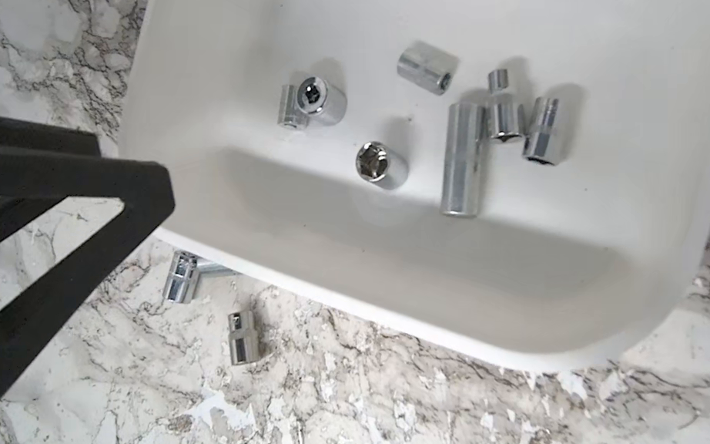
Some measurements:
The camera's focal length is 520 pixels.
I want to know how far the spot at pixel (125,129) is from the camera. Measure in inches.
about 9.8 inches
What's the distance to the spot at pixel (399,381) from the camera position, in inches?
about 9.9 inches
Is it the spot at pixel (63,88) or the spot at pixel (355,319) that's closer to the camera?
the spot at pixel (355,319)
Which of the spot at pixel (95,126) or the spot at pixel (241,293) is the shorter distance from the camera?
the spot at pixel (241,293)
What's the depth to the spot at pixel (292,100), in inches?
about 10.8 inches
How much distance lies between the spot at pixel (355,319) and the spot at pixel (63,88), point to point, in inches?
about 10.8 inches
